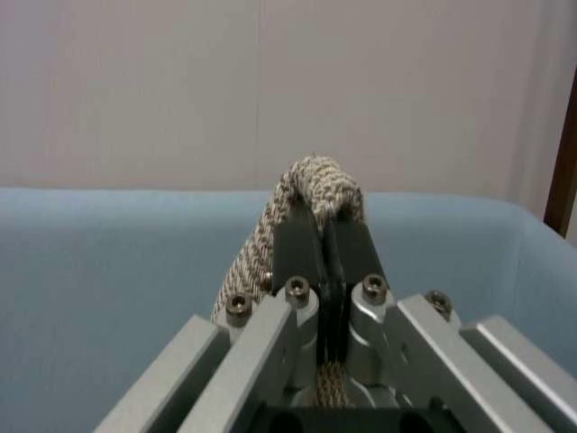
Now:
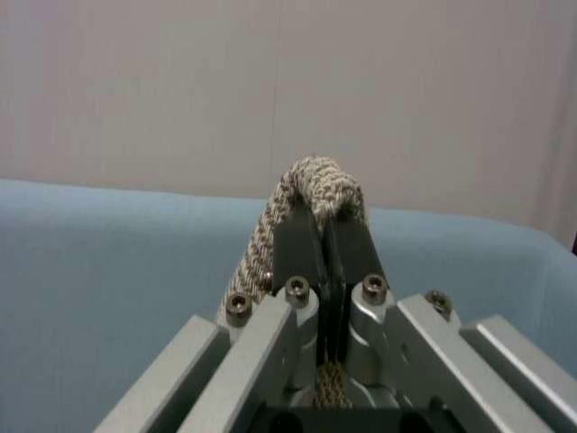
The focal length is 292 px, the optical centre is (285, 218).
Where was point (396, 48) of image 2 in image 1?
[374, 38]
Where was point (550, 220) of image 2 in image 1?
[525, 195]
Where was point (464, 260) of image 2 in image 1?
[444, 237]
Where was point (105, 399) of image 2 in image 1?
[105, 393]
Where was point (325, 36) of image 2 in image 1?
[305, 30]
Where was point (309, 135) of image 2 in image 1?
[294, 127]
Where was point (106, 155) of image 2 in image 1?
[96, 158]
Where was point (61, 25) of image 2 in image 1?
[45, 31]
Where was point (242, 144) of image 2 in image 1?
[229, 139]
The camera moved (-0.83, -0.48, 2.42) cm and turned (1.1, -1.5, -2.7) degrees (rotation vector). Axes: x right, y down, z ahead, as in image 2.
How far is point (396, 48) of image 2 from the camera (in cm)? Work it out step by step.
In image 1: (374, 38)
Lens distortion: small, but non-square pixels can throw off triangulation
Estimated depth ≈ 65.3 cm
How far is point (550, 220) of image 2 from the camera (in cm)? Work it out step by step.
In image 1: (525, 195)
Lens distortion: small
Corrected for the turn = (525, 195) rotated by (-1.1, 1.5, 2.7) degrees = (539, 212)
Shift in x = 539 - 550 = -11 px
Pixels from centre = 539 - 285 = 254 px
Depth = (focal length * move right - pixels from centre * move ahead) / shift = (292 * (-0.83) - 254 * 2.42) / (-11) = (-242.36 - 614.68) / (-11) = -857.04 / (-11) = 77.9 cm
